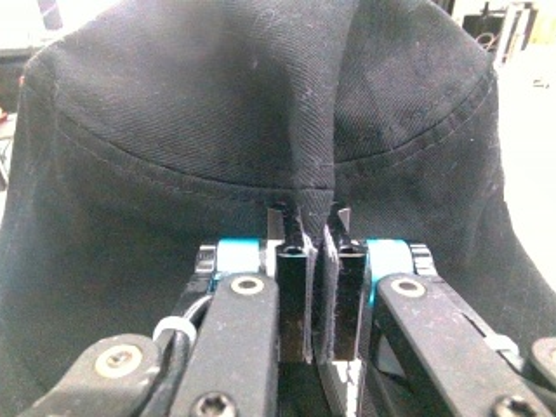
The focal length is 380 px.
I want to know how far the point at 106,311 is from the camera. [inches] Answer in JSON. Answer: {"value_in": 4.8}
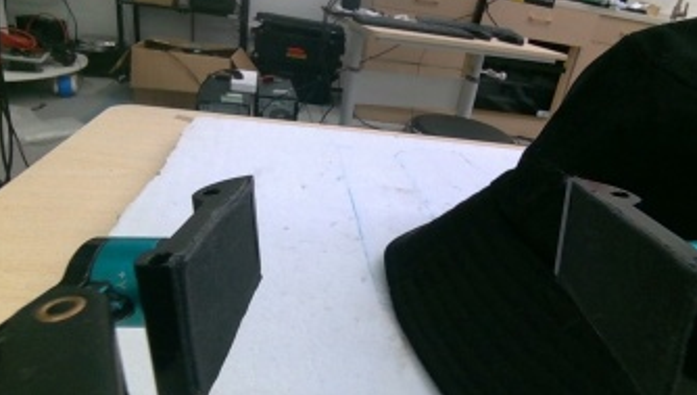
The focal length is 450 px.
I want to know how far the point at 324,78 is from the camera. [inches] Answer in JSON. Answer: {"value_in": 109.4}
